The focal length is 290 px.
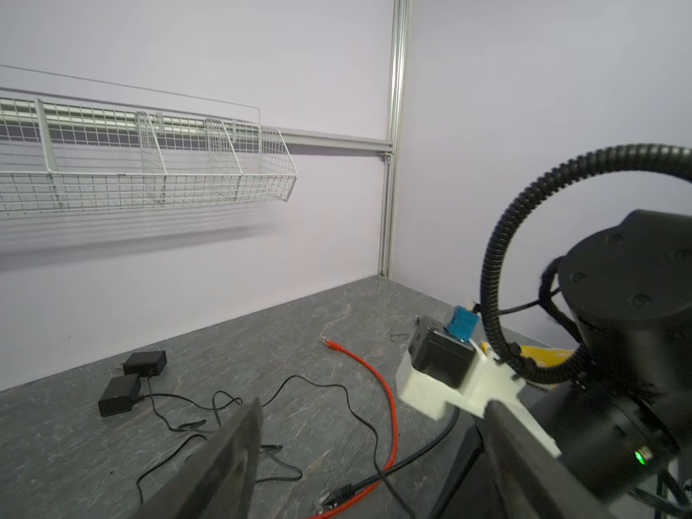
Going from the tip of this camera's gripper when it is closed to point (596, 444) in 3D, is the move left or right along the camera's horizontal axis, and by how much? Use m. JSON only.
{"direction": "right", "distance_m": 0.131}

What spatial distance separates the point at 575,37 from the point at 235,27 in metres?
0.68

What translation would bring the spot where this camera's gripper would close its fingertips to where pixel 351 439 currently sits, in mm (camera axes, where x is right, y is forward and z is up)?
(3, 299, -175)

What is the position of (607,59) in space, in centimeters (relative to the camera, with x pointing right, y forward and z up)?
(51.3, 53.4, 36.8)

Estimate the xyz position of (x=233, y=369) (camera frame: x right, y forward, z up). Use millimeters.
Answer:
(-193, 526, -178)

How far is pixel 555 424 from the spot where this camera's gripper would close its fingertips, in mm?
145

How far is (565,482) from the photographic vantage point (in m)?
0.06

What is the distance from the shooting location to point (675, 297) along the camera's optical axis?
0.361ft

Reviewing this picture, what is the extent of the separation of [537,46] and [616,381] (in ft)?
2.42

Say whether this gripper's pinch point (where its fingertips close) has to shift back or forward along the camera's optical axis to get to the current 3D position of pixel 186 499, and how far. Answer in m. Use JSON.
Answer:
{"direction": "back", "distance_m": 0.032}

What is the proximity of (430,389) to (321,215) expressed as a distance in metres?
0.70

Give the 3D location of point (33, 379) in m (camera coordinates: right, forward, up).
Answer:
(-0.507, 0.516, -0.184)

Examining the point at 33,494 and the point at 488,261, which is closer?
the point at 488,261

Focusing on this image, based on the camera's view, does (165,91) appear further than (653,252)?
Yes

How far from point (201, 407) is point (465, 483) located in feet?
1.27

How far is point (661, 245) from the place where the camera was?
12.6 centimetres

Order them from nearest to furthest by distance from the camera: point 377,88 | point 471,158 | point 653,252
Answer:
point 653,252 → point 471,158 → point 377,88

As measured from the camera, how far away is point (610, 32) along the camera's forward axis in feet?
1.72

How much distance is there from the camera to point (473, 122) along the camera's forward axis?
2.430 ft

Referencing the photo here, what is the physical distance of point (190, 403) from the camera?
454 millimetres

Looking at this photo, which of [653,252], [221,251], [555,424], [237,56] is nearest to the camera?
[653,252]

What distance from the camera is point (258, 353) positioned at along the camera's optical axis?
1.865 feet

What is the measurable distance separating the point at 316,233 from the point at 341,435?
0.53 m

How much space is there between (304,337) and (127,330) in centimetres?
33.4

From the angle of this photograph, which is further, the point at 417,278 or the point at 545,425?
the point at 417,278

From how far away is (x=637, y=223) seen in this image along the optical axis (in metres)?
0.14

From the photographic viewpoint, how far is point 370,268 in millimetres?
1012
